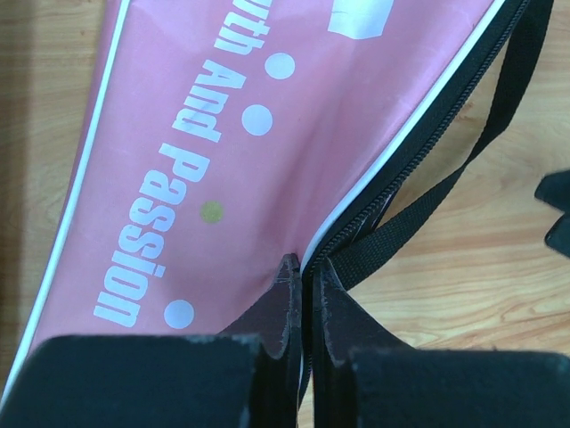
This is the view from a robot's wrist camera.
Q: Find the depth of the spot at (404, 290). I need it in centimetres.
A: 21.5cm.
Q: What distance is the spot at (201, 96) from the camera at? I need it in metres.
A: 0.170m.
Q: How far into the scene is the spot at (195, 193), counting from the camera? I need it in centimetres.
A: 17.0cm.
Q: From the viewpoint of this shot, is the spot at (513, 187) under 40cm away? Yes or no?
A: Yes.
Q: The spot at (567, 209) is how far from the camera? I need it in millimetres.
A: 158mm.
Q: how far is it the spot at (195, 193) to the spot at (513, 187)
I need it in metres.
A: 0.190m.
